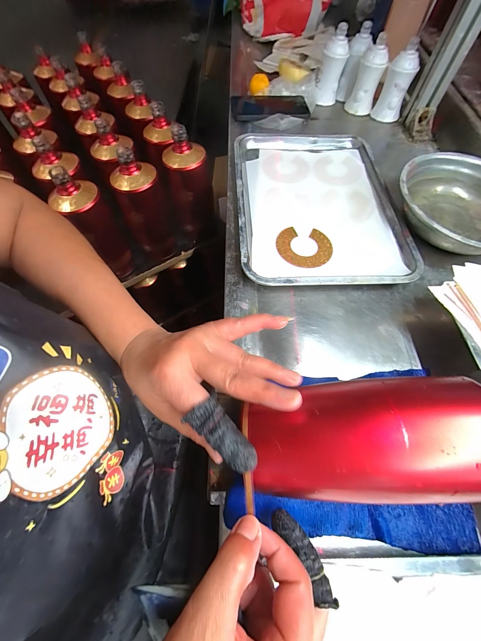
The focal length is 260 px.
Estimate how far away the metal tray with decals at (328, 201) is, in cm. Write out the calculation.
Edge pixels: (239, 254), (421, 255)
Real size ≈ 29.6 cm
Apparent size = √((421 - 239)² + (255 - 254)²) = 182 px
Depth = focal length · real size / apparent size = 260 · 29.6 / 182 = 42.3 cm
